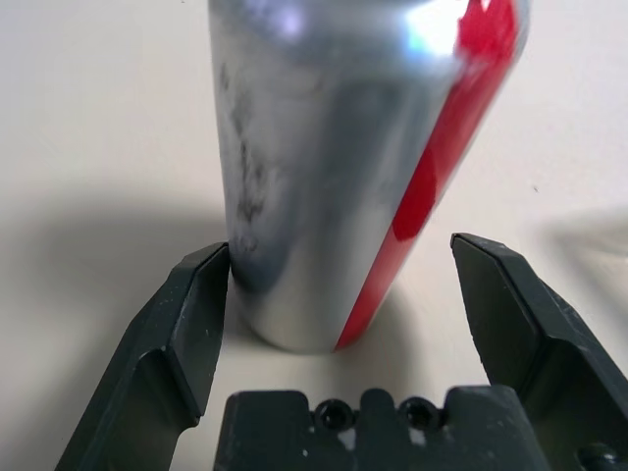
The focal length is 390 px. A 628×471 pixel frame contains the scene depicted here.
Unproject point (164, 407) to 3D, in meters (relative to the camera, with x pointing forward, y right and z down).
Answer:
(0.080, -0.031, 0.035)

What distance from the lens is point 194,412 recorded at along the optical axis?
3.40 inches

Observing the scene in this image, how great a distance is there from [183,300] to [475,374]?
0.107m

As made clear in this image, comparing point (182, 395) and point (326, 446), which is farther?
point (182, 395)

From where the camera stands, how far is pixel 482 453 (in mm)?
56

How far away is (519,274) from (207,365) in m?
0.079

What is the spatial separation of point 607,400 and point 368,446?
4.1 cm

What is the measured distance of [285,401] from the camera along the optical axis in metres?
0.064

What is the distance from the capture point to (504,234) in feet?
0.580

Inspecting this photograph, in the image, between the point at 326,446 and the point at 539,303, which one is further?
the point at 539,303

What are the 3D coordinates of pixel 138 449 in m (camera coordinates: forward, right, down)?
(0.070, -0.032, 0.039)

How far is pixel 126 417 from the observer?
0.067 metres

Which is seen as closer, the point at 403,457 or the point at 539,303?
the point at 403,457

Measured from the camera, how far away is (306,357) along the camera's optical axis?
5.23 inches

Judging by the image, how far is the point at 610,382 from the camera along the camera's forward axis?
65mm

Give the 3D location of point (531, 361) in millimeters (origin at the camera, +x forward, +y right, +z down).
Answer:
(78, 44, 25)

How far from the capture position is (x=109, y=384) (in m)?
0.069

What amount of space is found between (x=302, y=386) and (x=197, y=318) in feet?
0.171

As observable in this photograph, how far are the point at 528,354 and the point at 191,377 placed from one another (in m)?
0.071

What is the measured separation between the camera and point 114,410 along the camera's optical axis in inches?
2.56

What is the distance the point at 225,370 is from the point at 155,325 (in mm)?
54
